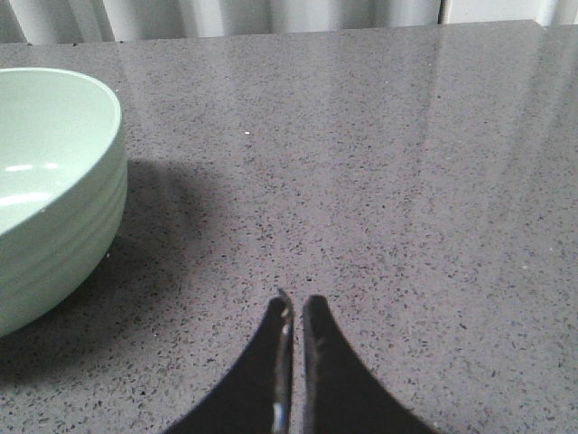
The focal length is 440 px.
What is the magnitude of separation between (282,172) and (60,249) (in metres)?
0.188

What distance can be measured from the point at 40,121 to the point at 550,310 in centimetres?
34.1

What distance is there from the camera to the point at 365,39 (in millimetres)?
558

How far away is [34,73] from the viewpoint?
292mm

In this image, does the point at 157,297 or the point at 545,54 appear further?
the point at 545,54

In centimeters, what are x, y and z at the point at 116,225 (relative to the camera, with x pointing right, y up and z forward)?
(-10.0, -1.0, 25.1)

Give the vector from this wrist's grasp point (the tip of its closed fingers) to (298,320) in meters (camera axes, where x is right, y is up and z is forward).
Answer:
(0.001, 0.007, -0.020)

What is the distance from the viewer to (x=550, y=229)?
28.9 cm

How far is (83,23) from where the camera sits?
627 millimetres

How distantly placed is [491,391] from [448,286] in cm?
6.3

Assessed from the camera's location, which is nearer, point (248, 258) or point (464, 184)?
point (248, 258)

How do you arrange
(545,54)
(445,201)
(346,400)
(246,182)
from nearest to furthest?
1. (346,400)
2. (445,201)
3. (246,182)
4. (545,54)

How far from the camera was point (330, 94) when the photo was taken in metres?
0.452

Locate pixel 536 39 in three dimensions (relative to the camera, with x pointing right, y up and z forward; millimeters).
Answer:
(286, 198, 524)

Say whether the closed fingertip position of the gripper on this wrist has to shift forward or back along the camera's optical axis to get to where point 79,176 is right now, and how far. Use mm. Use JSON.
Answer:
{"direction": "forward", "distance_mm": 78}

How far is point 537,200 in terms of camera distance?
0.311 m

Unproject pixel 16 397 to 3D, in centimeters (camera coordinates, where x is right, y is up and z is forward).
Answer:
(-13.8, -9.5, 22.2)

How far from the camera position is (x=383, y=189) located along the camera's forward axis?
33.0 cm

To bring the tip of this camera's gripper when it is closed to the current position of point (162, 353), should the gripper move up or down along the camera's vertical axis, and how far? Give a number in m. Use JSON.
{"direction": "down", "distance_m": 0.046}

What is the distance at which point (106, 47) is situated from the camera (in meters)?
0.588

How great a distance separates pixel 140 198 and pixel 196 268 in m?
0.093

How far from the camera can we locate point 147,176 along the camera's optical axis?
360mm

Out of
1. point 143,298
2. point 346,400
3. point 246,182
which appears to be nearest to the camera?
point 346,400

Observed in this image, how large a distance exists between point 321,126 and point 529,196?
18.0cm

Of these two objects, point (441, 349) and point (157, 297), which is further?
point (157, 297)

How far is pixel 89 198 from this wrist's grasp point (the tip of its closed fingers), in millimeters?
134

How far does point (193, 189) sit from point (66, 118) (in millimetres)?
98
